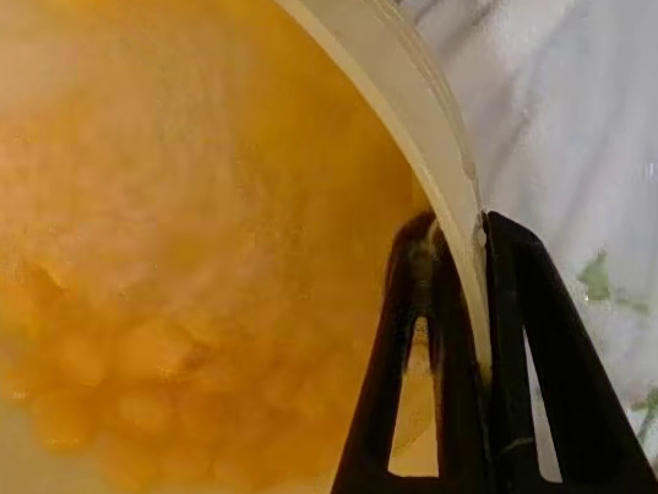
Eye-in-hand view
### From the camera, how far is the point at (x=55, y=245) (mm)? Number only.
199

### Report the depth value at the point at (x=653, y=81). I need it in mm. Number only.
316

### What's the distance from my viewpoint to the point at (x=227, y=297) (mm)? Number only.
188

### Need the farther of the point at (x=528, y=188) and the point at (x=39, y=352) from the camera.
point at (x=528, y=188)

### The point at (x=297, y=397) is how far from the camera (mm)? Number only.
183

